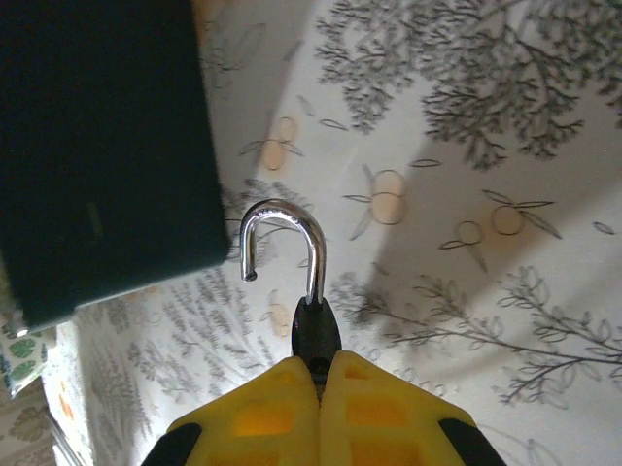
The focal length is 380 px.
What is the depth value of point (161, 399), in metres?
0.256
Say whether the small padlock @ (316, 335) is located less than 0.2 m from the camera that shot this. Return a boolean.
true
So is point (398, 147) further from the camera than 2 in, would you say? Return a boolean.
true
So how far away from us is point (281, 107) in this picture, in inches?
4.8
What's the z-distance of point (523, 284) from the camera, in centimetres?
8.3
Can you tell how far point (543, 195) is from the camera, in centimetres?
7.7
